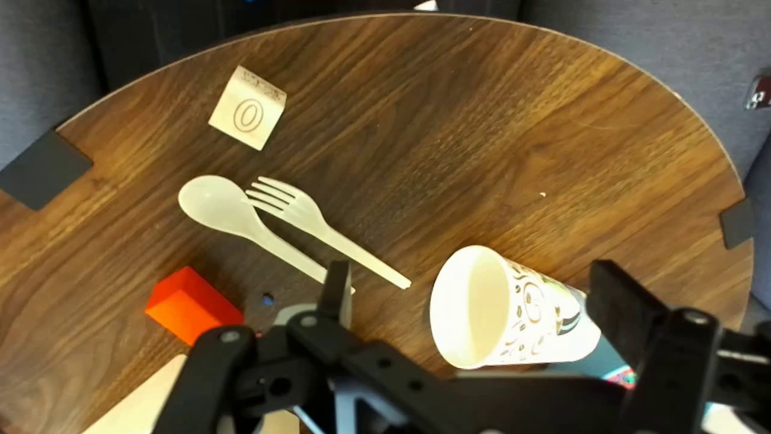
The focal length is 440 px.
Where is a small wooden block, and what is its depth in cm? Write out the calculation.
Pixel: (248, 114)
Opposite edges: (233, 138), (264, 79)
Apparent span = √((264 − 233)² + (138 − 79)²) = 67 px
Actual span ≈ 3.7 cm
Distance from the camera = focal length × actual span / apparent span = 440 × 3.7 / 67 = 24.3 cm
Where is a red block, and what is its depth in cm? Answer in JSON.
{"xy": [193, 307], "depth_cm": 28.5}
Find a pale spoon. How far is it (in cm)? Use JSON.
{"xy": [212, 204], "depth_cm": 28.6}
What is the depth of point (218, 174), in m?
0.286
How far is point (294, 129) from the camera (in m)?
0.283
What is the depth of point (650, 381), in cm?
8.5
